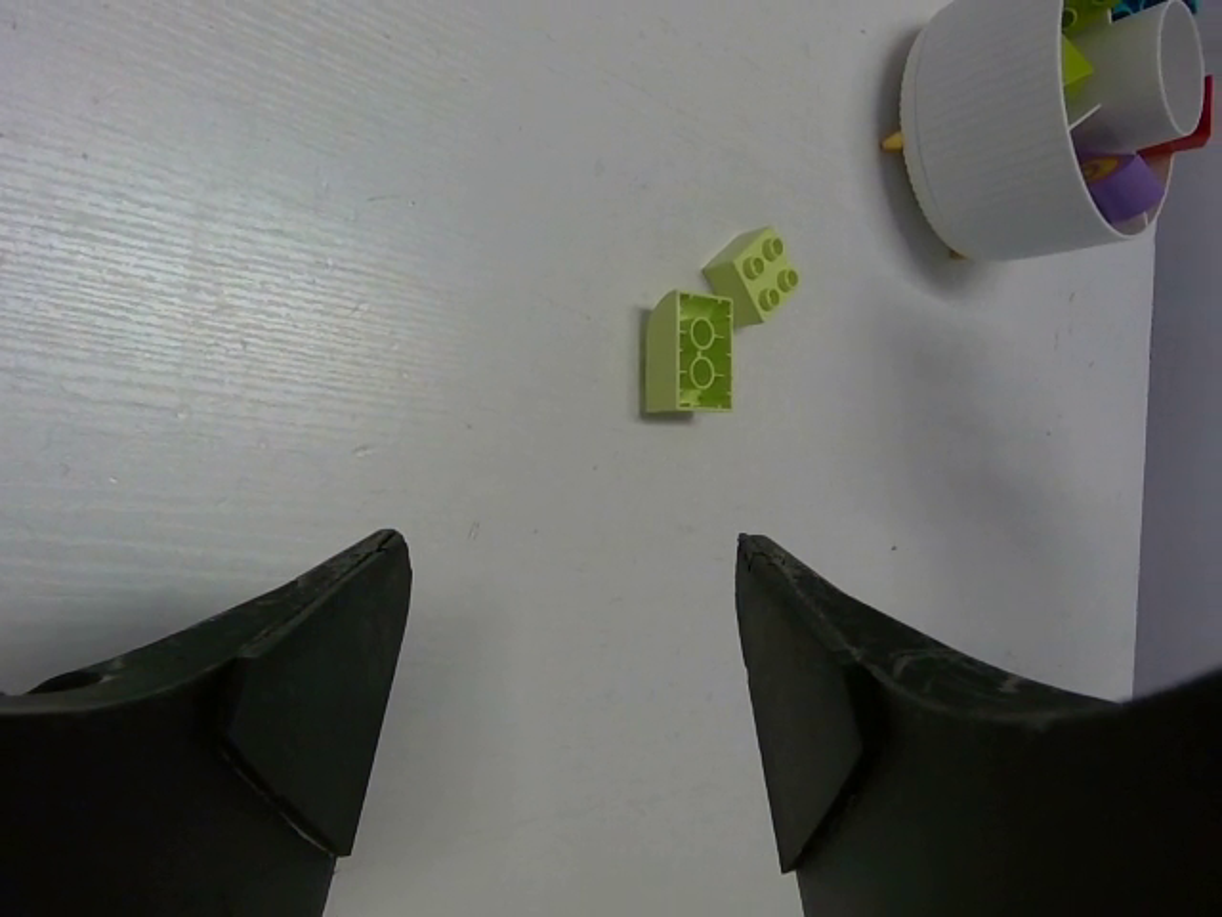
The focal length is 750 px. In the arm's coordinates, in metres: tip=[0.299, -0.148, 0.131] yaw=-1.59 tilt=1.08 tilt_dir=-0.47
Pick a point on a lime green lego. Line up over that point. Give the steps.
Lime green lego: pixel (690, 335)
Spot straight below the gripper: (354, 526)
Error right in the picture ≈ 0.126 m
Error up in the picture ≈ 0.074 m
Picture right, in the arm's axes = (cos(yaw), sin(yaw)) = (cos(-1.59), sin(-1.59)) = (-0.019, -1.000)
Picture up, in the arm's axes = (-sin(yaw), cos(yaw)) = (1.000, -0.019)
Move = error right · picture right + error up · picture up = 0.126 · (-0.019, -1.000) + 0.074 · (1.000, -0.019) = (0.072, -0.127) m
Target = tip + move = (0.299, -0.148) + (0.072, -0.127) = (0.371, -0.275) m
Length of the move = √(0.072² + (-0.127)²) = 0.146 m
Already lined up (within 0.02 m)? 0.146 ≥ 0.02, so no
